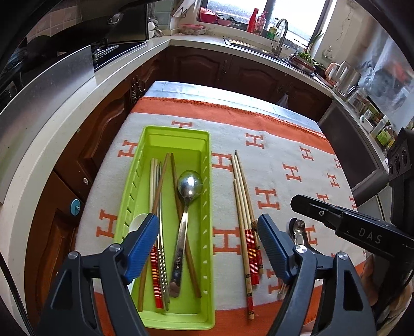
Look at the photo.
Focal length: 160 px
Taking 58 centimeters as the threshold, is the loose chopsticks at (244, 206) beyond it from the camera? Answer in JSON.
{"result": false}

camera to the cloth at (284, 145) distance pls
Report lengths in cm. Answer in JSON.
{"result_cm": 37.9}

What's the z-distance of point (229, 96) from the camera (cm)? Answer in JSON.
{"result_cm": 47.4}

